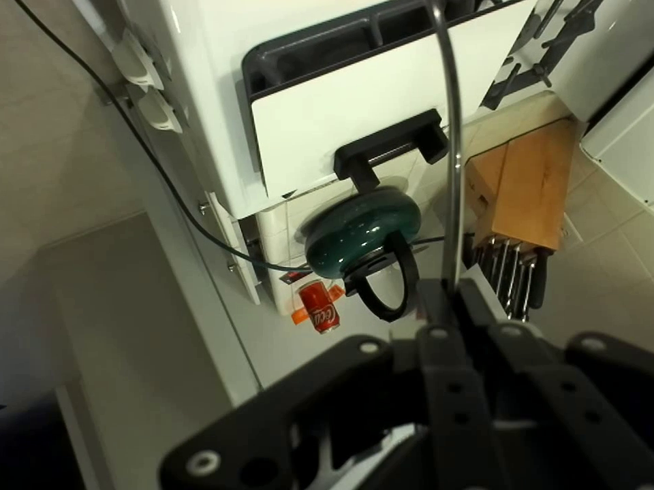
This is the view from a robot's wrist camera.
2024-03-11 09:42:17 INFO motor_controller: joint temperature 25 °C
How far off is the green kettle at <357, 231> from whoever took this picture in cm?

Around 82.2 centimeters

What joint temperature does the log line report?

The log line reports a joint temperature of 25 °C.

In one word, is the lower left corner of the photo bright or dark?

Dark

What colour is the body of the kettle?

Dark green.

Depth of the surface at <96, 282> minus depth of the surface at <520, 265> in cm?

Around 169.2 centimeters

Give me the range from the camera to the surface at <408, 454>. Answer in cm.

Around 8.8 centimeters

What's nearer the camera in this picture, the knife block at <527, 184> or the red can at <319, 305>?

The knife block

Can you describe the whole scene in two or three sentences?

The camera looks at a tilted view of a kitchen, with a white stove, a countertop and a tiled wall. A kettle, a soda can and a wooden block holding knives are in view. Black gripper parts show at the bottom of the photo.

